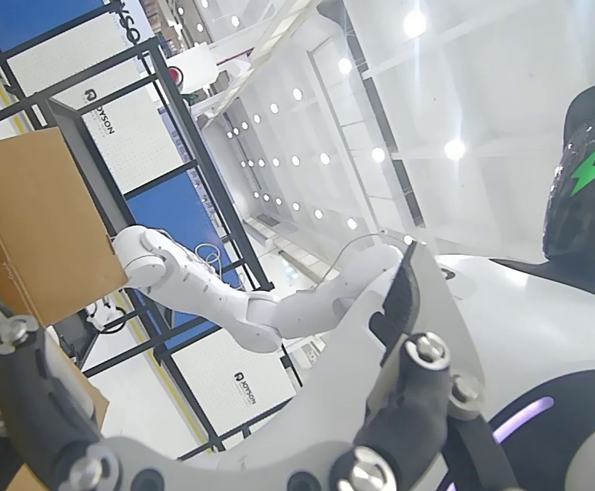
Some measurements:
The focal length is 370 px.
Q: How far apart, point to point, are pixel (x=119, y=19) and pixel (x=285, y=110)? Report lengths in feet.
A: 15.0
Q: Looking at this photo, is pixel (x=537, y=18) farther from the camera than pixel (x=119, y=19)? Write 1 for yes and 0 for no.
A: 1
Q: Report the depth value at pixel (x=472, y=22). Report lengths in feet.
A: 14.5
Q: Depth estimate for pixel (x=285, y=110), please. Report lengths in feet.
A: 22.9
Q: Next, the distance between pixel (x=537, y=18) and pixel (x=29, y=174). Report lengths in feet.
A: 17.0
